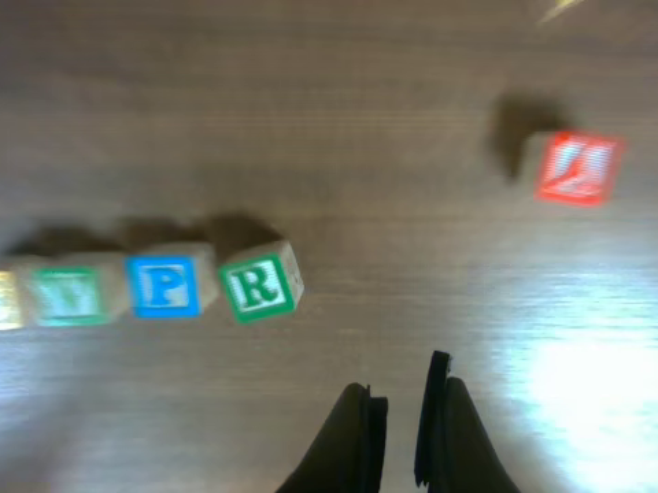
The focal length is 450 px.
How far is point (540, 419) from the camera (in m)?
0.270
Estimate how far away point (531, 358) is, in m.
0.260
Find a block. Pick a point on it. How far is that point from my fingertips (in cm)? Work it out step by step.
Where the fingertips would meet: pixel (374, 408), depth ≈ 9.5 cm
Block: pixel (259, 273), depth ≈ 21.0 cm
Forward = object depth − fingertip depth = 21.0 − 9.5 = 11.5 cm
Right of the fingertips ≈ -5.4 cm
Down from the fingertips ≈ -2.2 cm
Straight-line distance = √(forward² + right² + down²) = √(11.5² + (-5.4)² + (-2.2)²) = 12.9 cm
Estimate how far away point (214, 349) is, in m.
0.254
